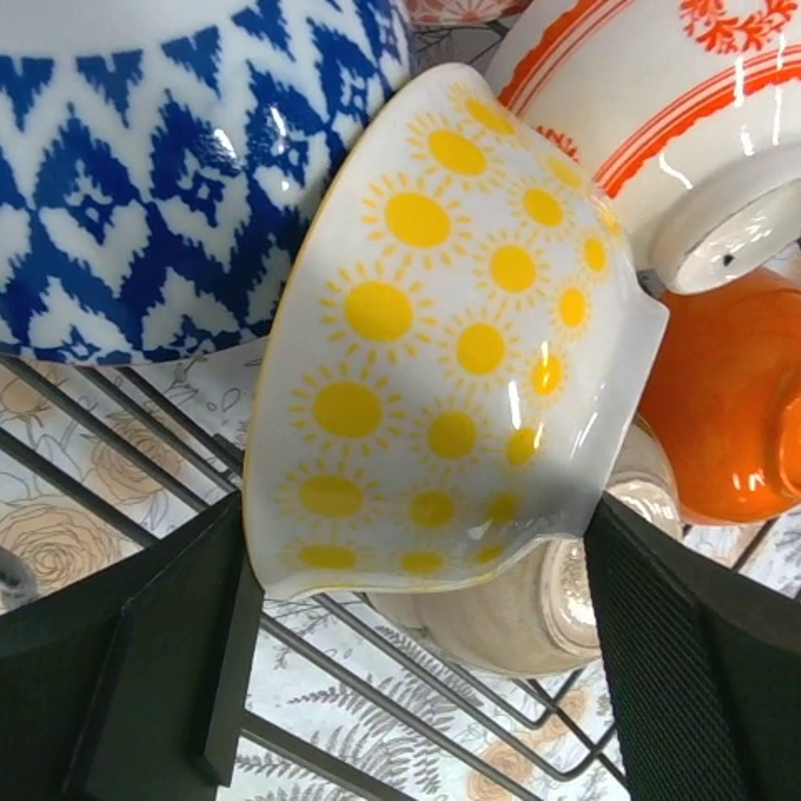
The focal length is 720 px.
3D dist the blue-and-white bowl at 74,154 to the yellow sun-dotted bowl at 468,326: 6 centimetres
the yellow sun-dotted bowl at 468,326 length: 9 centimetres
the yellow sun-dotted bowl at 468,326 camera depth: 11 centimetres
